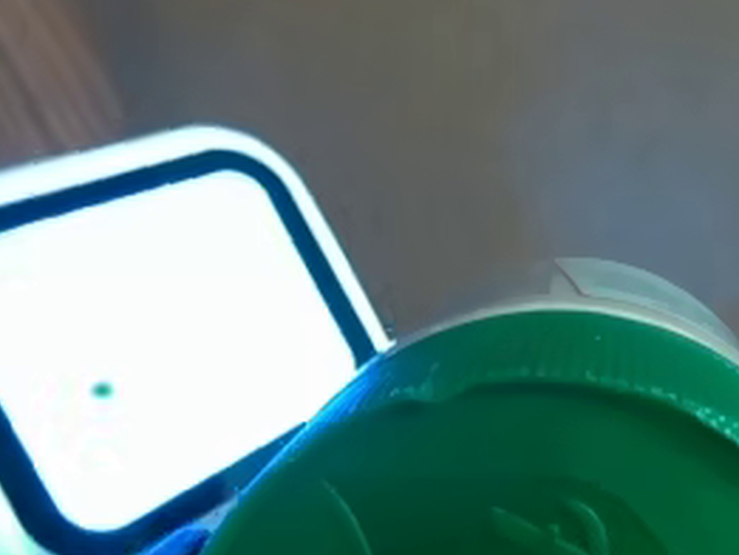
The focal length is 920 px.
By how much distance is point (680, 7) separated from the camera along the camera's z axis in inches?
9.42

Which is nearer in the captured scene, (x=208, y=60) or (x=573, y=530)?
(x=573, y=530)

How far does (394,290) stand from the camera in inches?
11.64

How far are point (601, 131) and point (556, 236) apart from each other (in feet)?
0.109

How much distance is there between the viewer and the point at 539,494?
7.0 centimetres

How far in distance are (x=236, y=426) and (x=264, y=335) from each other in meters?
0.022

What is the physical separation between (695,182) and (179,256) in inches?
5.19

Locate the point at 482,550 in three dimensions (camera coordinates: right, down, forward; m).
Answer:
(0.009, 0.021, 0.071)

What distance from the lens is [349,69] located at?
1.004 ft

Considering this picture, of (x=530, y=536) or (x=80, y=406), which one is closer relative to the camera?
(x=530, y=536)

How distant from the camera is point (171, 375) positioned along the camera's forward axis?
199mm

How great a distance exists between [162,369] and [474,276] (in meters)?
0.111

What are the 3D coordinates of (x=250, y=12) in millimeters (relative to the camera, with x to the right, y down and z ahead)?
(-39, -92, 331)

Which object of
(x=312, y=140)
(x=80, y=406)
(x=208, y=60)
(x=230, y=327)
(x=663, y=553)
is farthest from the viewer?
(x=208, y=60)

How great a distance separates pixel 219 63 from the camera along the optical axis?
13.35 inches

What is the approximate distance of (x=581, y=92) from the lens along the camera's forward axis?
258 millimetres

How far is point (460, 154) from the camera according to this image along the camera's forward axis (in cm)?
28.2

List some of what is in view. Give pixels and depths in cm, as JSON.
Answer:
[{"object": "white barcode scanner", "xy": [97, 355], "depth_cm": 19.3}, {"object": "round green lid", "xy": [533, 550], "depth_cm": 7.0}]
